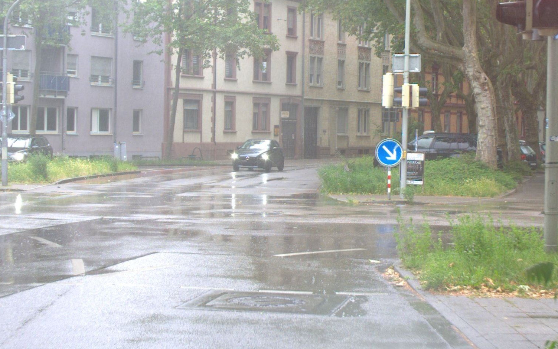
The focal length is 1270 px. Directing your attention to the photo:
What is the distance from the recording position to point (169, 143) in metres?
75.2

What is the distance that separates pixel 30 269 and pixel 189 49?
147ft

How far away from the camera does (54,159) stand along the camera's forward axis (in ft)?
124

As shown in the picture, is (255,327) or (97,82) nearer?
(255,327)

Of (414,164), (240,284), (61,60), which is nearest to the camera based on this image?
(240,284)

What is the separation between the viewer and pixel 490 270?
1265 cm

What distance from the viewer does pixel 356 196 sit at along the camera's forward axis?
30844 mm

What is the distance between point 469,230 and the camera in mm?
13703

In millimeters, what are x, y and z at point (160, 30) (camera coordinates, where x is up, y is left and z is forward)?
(7594, 6276, 67466)

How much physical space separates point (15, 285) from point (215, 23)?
34.6 m

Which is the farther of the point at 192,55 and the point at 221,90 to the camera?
the point at 221,90

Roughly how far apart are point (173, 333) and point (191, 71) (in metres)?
61.4

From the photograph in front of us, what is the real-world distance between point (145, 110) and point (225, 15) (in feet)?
25.6

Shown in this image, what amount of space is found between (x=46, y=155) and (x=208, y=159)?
34137 millimetres

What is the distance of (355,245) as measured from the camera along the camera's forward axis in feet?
99.8

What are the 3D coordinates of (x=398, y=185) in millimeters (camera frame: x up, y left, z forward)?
(-265, -2822, 30094)

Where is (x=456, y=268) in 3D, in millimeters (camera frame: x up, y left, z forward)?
(-903, -1707, 12325)

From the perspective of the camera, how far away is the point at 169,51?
67.6m

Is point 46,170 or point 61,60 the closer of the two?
point 46,170

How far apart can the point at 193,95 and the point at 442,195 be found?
144ft

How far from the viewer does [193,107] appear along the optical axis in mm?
76889

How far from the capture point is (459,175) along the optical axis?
123ft

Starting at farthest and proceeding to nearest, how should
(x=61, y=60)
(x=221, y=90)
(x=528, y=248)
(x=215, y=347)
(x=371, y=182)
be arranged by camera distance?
(x=221, y=90) > (x=61, y=60) > (x=371, y=182) > (x=528, y=248) > (x=215, y=347)
